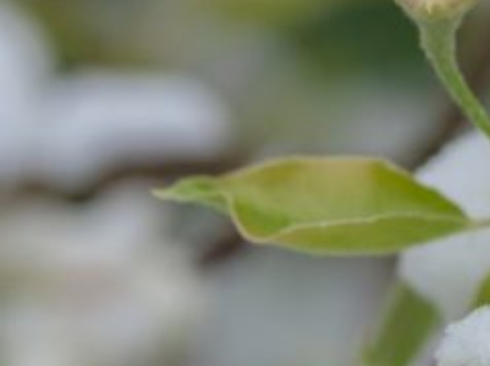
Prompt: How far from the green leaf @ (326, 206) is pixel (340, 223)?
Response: 0.5 inches.

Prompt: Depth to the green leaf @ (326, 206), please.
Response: 16.2 inches.

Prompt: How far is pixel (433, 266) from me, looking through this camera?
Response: 17.8 inches.

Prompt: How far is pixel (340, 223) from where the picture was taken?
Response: 15.7 inches.

